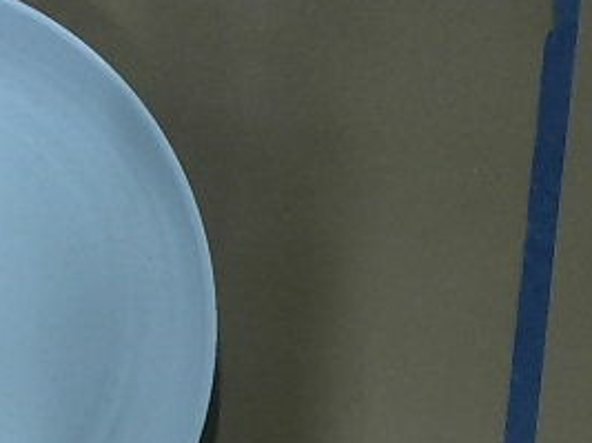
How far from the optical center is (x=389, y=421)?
1.121 ft

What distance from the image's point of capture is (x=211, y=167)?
1.131ft

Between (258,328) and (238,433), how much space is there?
0.035 meters

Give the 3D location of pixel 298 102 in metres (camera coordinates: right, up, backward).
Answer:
(0.001, 0.040, -0.341)

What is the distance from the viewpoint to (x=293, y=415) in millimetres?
344

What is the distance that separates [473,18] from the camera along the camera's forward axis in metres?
0.337

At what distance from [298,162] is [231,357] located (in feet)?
0.227

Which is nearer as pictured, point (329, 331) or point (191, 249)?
point (191, 249)

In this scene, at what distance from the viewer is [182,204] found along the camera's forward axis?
319mm

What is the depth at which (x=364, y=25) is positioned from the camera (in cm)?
33.9

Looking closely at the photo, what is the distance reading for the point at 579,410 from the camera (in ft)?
1.108

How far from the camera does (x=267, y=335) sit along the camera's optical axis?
1.130 feet

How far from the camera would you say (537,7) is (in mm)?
336

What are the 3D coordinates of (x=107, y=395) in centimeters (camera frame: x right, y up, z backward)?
(-6.2, -5.7, -33.7)

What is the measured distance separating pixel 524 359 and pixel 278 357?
8.0 cm

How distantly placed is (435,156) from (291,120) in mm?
49

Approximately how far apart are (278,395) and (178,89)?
0.354 feet

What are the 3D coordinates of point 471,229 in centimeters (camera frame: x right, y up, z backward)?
(5.7, -0.2, -33.9)

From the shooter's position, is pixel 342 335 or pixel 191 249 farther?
pixel 342 335

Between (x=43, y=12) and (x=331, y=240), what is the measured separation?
126 mm
